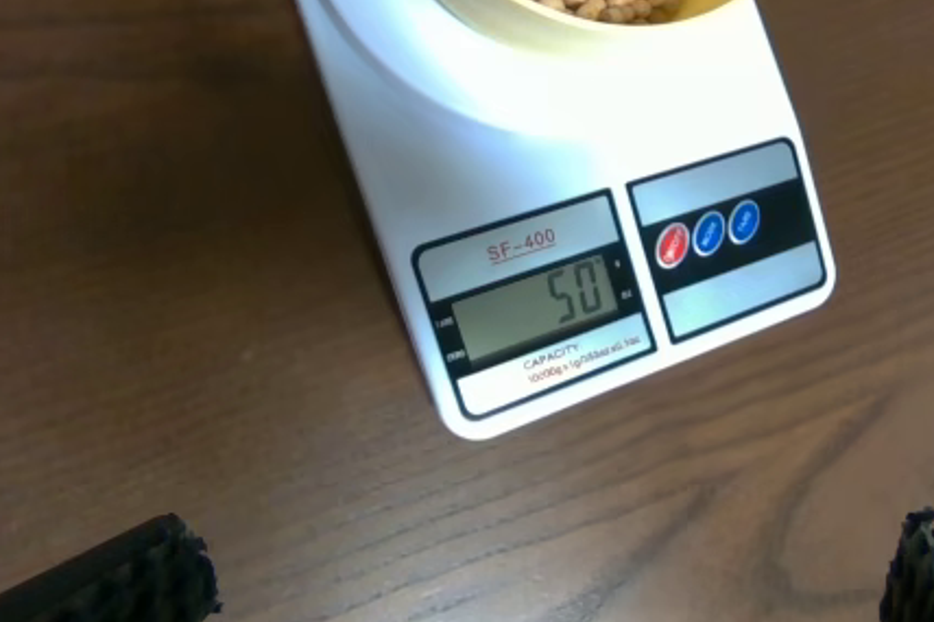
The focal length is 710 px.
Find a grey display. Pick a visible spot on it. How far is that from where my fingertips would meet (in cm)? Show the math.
Where the fingertips would meet: at (546, 570), depth ≈ 9.5 cm
Grey display: at (555, 300), depth ≈ 22.2 cm
Ahead = object depth - fingertip depth = 22.2 - 9.5 = 12.7 cm
Right of the fingertips ≈ 0.1 cm
Down from the fingertips ≈ -4.0 cm
Straight-line distance = √(ahead² + right² + down²) = √(12.7² + 0.1² + (-4.0)²) = 13.3 cm
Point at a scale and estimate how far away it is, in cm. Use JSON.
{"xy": [588, 186], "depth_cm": 22.5}
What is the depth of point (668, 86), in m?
0.23
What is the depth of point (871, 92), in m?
0.29
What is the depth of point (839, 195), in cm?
28.0
